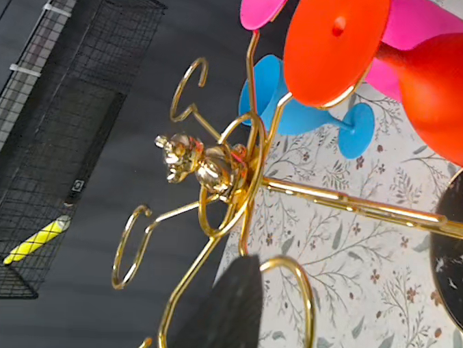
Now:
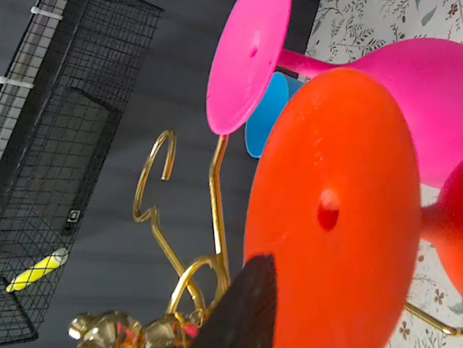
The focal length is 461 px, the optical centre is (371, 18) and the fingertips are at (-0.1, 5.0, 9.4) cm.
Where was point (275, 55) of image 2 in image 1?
out of view
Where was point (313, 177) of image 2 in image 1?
[330, 10]
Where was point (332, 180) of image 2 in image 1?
[342, 12]
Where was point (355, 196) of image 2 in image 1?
[355, 20]
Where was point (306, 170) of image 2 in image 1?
[326, 7]
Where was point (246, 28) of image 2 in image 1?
out of view
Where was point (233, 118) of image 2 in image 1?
[262, 17]
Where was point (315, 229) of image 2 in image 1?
[329, 36]
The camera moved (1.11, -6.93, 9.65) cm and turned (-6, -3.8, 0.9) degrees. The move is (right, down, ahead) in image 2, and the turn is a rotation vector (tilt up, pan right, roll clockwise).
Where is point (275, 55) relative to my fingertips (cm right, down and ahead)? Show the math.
Match in image 1: out of view, so can't triangulate
Depth by eye ≈ 18.4 cm
Right of the camera = (x - centre x) · depth / focal length = (275 - 371) · 18.4 / 461 = -3.8 cm
Down from the camera = (y - centre y) · depth / focal length = (55 - 18) · 18.4 / 461 = 1.5 cm
From the fingertips = (right, down, depth) - fingertips = (-3.8, 1.5, 18.4) - (-0.1, 5.0, 9.4) = (-3.7, -3.5, 9.0) cm
Would the fingertips close on that exact spot? no
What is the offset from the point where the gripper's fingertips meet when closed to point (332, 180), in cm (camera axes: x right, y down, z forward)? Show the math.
Match in image 1: (342, 12)
Lens distortion: small
With the camera's turn undone = (342, 12) rotated by (6, 3.8, -0.9) degrees = (372, -36)
Shift in y = -36 - 180 = -216 px
Pixels from centre = -36 - 18 = -54 px
Depth = (focal length · move down - pixels from centre · move ahead) / shift = (461 · (-6.93) - (-54) · 9.65) / (-216) = (-3194.73 - (-521.1)) / (-216) = -2673.63 / (-216) = 12.4 cm
Right of the camera ≈ -1.0 cm
Down from the camera ≈ 4.1 cm
From the fingertips = (right, down, depth) - fingertips = (-1.0, 4.1, 12.4) - (-0.1, 5.0, 9.4) = (-0.9, -0.9, 3.0) cm
Would the fingertips close on that exact spot? no
